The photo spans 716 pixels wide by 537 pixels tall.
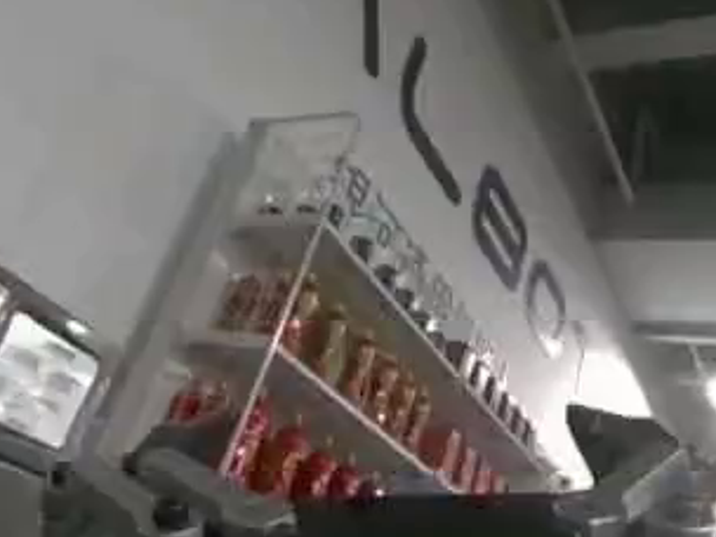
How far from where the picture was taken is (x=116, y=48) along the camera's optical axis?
1.71 meters

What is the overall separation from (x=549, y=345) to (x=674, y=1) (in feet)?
6.00

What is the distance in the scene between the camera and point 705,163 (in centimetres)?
456.6

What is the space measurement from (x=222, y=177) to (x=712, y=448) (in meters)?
5.99

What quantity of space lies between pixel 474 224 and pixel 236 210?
1.61 meters

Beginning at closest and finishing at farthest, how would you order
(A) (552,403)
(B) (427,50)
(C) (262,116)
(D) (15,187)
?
(D) (15,187) → (C) (262,116) → (B) (427,50) → (A) (552,403)

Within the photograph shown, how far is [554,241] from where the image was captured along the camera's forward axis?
4.19m

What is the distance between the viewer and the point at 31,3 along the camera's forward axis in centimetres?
152.2

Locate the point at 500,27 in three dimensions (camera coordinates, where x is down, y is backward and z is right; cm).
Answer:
(-109.9, -350.9, 65.0)

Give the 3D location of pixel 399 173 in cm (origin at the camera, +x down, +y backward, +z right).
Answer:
(-34.4, -279.9, 14.9)

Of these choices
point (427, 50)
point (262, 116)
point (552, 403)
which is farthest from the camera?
point (552, 403)

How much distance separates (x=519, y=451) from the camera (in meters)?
2.75

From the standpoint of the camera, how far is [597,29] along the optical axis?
3855mm

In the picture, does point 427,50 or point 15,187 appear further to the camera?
point 427,50

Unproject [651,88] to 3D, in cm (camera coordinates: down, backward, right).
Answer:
(-107.0, -456.8, 174.3)

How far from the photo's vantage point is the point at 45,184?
1561mm

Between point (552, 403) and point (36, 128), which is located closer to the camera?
point (36, 128)

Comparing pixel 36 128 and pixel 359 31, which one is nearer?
pixel 36 128

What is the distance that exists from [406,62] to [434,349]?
45.85 inches

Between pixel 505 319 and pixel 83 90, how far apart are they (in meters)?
2.47

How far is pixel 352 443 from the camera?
204.6 cm

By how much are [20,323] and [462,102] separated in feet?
9.09

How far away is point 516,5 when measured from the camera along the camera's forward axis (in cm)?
365.9
